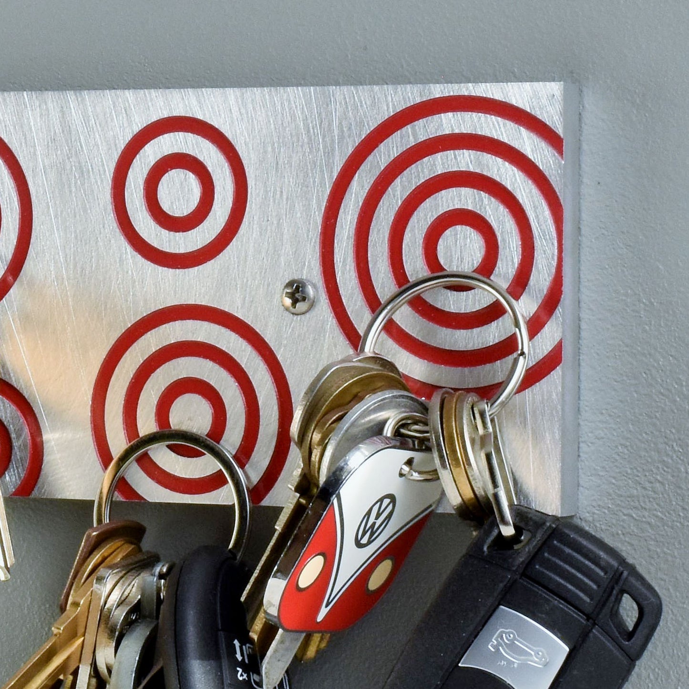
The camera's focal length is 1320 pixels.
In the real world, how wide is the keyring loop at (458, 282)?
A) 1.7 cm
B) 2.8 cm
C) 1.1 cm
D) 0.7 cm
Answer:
B) 2.8 cm
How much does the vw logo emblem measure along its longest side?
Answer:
1.1 cm
